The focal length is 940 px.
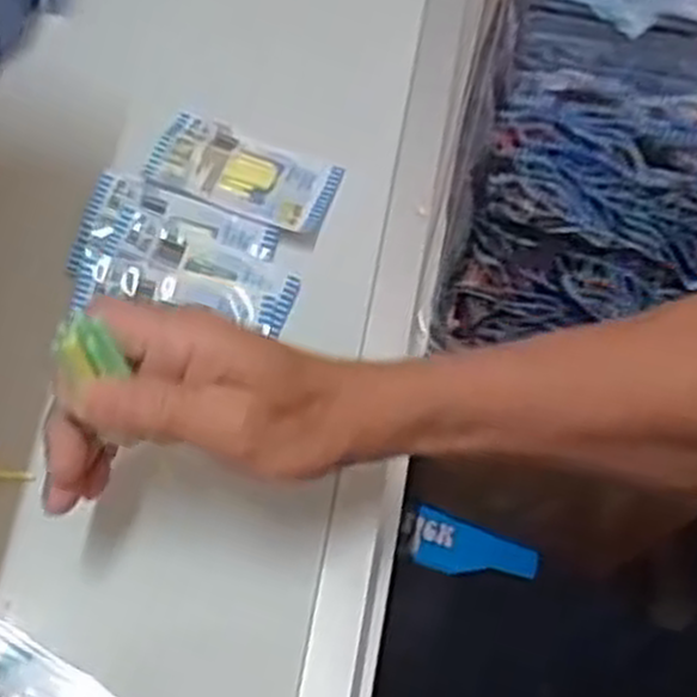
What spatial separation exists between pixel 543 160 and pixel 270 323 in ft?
0.810

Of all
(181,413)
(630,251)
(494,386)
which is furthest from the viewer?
(630,251)

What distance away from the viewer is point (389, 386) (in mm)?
394

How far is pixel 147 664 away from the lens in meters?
0.423

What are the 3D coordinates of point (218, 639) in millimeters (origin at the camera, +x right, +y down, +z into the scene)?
(-62, 138, 433)

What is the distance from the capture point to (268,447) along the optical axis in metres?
0.361

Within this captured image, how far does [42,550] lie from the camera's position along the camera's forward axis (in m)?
0.422

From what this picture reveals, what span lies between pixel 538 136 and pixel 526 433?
304 millimetres

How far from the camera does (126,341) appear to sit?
0.364 m

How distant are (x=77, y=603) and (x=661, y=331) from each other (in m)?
0.281

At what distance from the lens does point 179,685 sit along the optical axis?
1.385ft

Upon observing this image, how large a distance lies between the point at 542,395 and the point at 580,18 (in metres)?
0.479

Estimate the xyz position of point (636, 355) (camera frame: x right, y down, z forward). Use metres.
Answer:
(0.113, 0.005, 0.409)

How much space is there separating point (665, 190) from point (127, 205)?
349 millimetres

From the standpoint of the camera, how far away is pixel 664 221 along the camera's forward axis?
65.5 centimetres

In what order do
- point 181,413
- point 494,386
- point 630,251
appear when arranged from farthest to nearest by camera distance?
point 630,251
point 494,386
point 181,413

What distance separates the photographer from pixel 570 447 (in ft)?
1.363

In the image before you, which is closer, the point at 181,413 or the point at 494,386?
the point at 181,413

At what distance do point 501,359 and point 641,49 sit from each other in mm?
463

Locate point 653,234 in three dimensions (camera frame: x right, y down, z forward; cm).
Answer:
(18.7, -6.8, 65.2)

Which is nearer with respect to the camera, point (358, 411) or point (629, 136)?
point (358, 411)

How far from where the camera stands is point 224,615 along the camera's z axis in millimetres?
435
